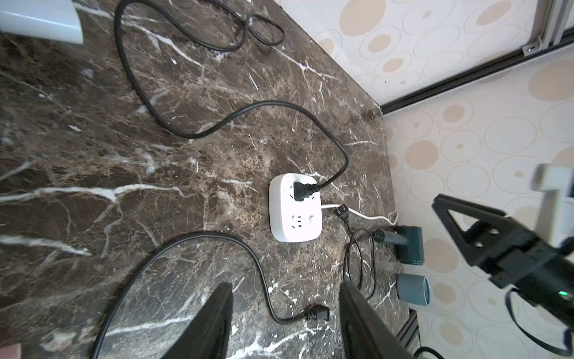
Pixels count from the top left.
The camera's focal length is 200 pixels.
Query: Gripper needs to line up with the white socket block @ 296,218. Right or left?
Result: right
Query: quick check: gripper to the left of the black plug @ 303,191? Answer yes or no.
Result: Yes
